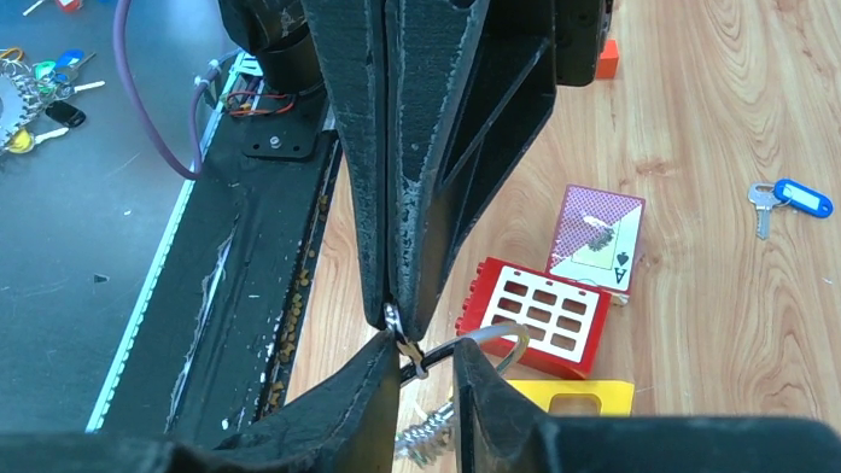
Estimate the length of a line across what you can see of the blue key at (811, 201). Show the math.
Physical size ≈ 5.0 cm
Endpoints: (775, 185), (832, 211)
Size in the image = √((832 - 775)² + (211 - 185)²) = 63 px
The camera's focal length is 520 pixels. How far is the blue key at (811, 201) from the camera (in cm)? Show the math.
Depth = focal length × physical size / size in the image = 520 × 5.0 / 63 = 41.3 cm
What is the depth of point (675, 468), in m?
0.032
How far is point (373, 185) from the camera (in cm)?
11.1
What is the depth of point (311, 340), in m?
0.411
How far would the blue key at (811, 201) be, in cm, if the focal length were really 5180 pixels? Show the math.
Depth = focal length × physical size / size in the image = 5180 × 5.0 / 63 = 411.1 cm
